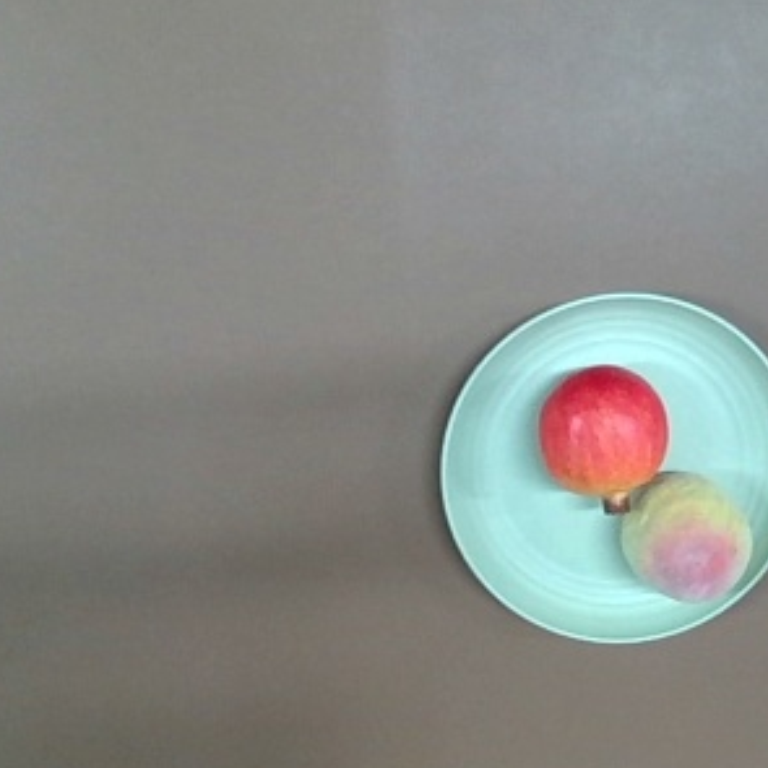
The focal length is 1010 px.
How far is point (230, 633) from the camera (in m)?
0.679
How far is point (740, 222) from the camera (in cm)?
61.6
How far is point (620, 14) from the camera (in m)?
0.588
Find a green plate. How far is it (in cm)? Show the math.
Pixel: (537, 540)
Edges: (622, 295), (622, 641)
Size in pixels = 641 - 295 = 346 px
Physical size ≈ 22.5 cm
Distance = focal length · physical size / size in pixels = 1010 · 22.5 / 346 = 65.7 cm
